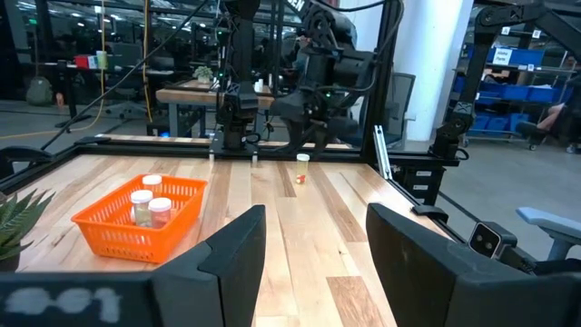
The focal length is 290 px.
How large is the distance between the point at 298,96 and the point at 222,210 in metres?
0.245

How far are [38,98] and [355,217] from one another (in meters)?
4.799

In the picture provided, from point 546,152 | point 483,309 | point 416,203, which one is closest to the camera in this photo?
point 483,309

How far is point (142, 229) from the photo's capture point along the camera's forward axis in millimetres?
318

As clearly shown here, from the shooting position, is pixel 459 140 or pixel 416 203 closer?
pixel 416 203

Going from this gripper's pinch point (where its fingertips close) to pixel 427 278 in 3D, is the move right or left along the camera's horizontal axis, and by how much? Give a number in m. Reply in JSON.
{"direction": "right", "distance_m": 0.021}

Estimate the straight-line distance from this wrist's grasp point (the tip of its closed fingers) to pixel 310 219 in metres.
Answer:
0.387

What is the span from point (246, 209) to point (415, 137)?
3.338 metres

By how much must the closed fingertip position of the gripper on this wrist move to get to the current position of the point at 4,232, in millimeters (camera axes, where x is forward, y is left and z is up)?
(155, 271, -40)

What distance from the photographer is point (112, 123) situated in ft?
11.586

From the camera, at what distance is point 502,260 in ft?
1.260

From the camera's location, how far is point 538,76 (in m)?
4.146

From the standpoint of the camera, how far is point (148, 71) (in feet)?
11.413

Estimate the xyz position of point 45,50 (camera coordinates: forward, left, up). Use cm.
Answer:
(360.3, 306.2, 144.8)

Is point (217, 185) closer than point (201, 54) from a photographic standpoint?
Yes

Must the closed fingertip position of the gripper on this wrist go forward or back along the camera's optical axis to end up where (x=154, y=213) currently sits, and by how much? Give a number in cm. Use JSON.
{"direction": "forward", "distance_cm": 24.1}

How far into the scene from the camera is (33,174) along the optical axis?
53.0 cm

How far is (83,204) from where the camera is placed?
469 millimetres

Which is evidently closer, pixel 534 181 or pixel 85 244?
pixel 85 244

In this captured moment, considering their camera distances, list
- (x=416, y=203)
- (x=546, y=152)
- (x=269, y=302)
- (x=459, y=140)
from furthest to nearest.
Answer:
(x=546, y=152) > (x=459, y=140) > (x=416, y=203) > (x=269, y=302)

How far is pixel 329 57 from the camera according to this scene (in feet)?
1.696

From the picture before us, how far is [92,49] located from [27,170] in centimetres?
401.4

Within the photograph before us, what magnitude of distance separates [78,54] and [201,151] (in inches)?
154.95

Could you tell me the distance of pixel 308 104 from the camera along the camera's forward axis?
0.538 meters

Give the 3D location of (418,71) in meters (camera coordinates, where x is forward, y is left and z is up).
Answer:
(3.223, -1.378, 1.057)

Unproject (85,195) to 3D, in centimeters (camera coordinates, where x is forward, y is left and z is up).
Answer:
(49.6, 35.3, -4.8)

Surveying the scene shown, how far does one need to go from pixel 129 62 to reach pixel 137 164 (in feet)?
11.699
